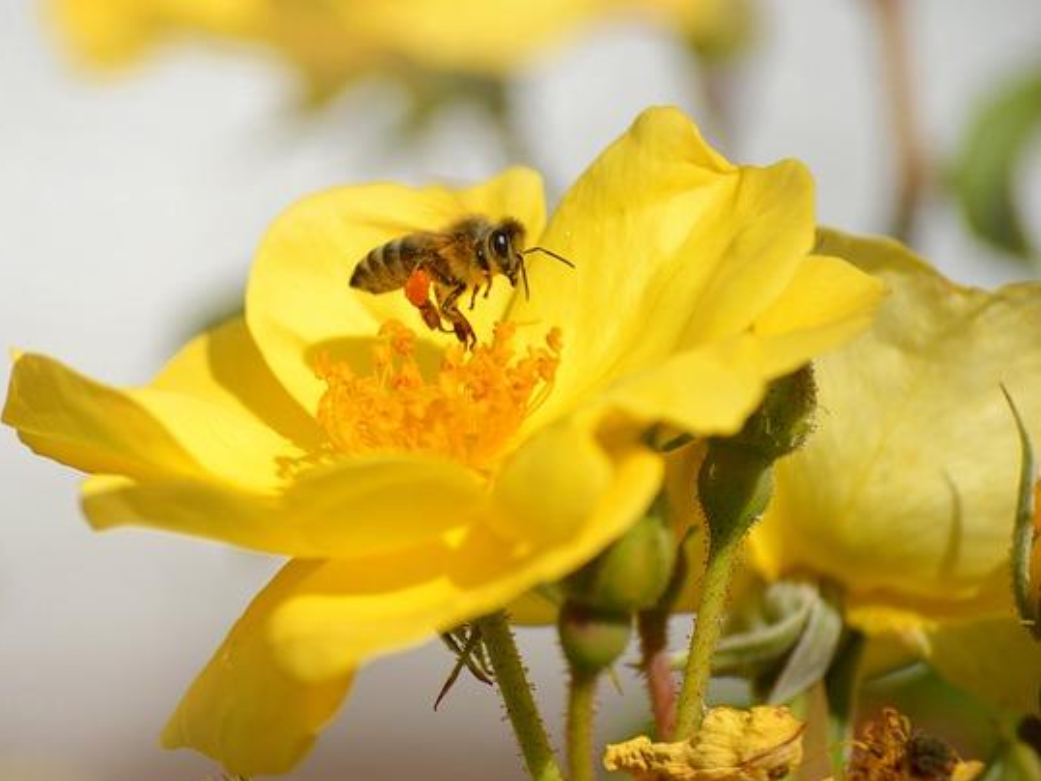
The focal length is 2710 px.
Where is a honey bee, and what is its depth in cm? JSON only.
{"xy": [449, 269], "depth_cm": 17.8}
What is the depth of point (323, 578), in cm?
13.9
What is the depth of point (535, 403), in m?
0.160
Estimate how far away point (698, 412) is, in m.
0.126
